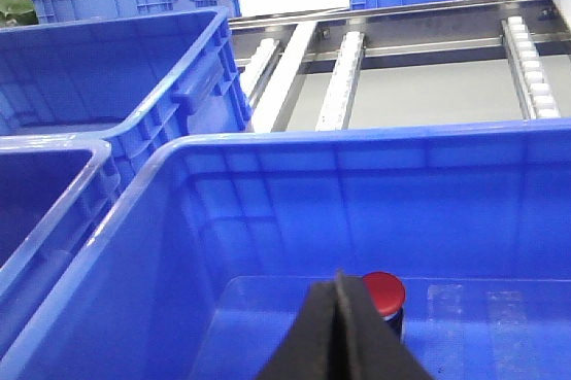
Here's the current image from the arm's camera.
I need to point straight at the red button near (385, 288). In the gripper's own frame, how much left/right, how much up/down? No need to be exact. Right by 4 cm, down by 13 cm
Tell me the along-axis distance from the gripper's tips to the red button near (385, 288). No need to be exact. 21 cm
